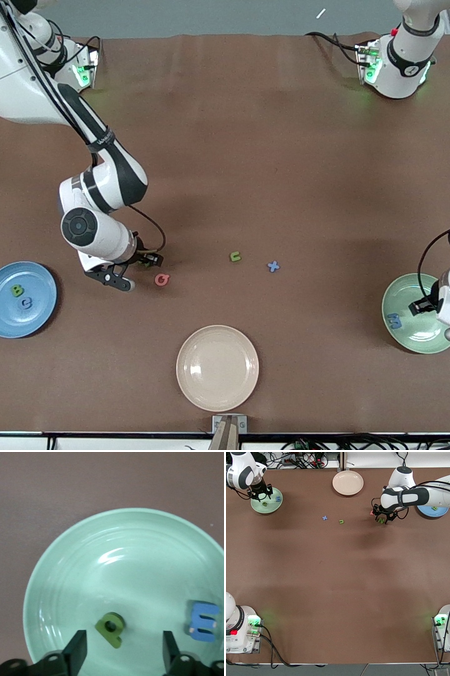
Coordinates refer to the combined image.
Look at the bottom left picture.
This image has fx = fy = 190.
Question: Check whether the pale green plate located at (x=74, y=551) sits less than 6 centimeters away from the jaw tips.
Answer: Nope.

